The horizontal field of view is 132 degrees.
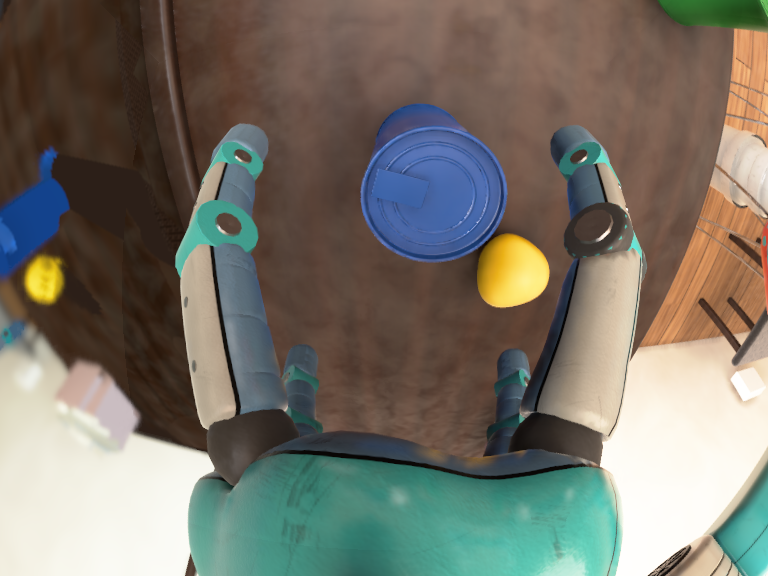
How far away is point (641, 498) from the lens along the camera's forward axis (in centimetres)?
80.7

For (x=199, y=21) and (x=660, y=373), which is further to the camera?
(x=660, y=373)

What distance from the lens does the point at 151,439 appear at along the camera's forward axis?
20.5 centimetres

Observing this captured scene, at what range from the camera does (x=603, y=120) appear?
0.671 ft

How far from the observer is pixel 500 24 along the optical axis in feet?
0.56

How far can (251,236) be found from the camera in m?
0.07

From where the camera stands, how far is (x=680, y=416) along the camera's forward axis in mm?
1038

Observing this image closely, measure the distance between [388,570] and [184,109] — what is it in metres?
0.30

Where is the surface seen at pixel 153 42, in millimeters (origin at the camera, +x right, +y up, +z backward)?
(-181, 192, -166)

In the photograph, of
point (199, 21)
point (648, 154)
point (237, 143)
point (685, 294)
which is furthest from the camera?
point (685, 294)

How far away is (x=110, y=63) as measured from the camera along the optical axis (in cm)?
14.0

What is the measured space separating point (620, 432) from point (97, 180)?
64.17 inches

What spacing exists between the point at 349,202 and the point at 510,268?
0.14 meters

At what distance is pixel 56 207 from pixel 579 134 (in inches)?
9.98

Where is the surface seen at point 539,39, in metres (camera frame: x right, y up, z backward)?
(0.112, 0.179, -0.175)

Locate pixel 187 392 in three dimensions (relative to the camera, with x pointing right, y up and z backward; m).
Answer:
(-0.186, -0.099, -0.267)

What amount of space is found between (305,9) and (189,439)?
14.73 inches

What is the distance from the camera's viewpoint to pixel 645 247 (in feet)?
0.89

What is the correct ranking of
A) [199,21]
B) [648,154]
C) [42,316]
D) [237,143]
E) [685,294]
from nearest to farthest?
1. [237,143]
2. [42,316]
3. [199,21]
4. [648,154]
5. [685,294]

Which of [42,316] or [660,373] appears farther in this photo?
[660,373]

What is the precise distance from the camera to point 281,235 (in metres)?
0.28

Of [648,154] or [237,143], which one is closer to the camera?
[237,143]

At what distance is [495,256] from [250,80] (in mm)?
233
